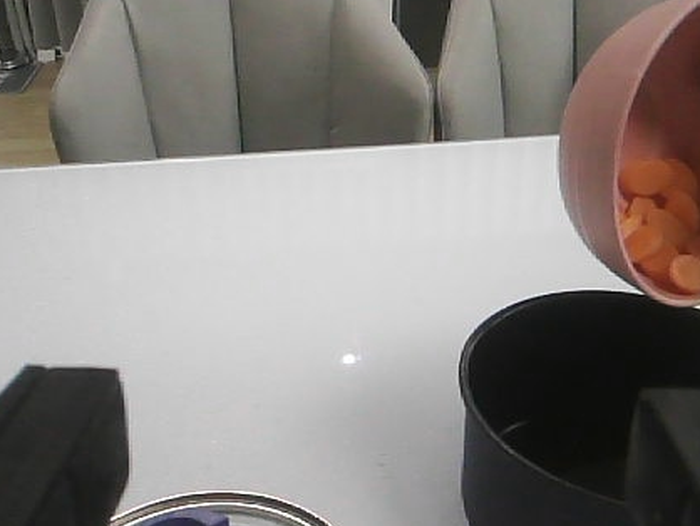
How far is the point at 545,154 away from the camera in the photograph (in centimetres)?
87.8

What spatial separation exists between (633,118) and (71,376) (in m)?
0.353

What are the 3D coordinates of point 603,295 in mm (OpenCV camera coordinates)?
(147, 19, 472)

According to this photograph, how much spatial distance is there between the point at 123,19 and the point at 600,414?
2.633 feet

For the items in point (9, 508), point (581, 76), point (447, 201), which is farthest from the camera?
point (447, 201)

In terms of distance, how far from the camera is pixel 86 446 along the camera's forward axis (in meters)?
0.089

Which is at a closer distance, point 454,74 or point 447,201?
point 447,201

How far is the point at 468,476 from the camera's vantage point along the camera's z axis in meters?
0.414

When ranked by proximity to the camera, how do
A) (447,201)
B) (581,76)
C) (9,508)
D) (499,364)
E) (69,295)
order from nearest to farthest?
(9,508) < (581,76) < (499,364) < (69,295) < (447,201)

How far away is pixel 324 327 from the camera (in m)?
0.599

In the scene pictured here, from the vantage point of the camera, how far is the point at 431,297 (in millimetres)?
633

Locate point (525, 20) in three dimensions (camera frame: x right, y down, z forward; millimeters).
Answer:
(247, -342, 1152)

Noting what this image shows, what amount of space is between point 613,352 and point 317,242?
30.6 cm

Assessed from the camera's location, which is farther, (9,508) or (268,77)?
(268,77)

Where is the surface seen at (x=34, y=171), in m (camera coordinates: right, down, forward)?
(-0.313, -0.091, 0.838)

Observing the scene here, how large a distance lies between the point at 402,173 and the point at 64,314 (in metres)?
0.369

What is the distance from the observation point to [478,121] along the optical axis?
1.120m

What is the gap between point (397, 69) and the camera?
106.8 cm

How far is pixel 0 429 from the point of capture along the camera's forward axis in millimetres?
88

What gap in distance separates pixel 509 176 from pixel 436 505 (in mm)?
459

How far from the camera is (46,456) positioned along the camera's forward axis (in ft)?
0.278

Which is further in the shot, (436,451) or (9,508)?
(436,451)

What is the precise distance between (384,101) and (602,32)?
13.85 inches
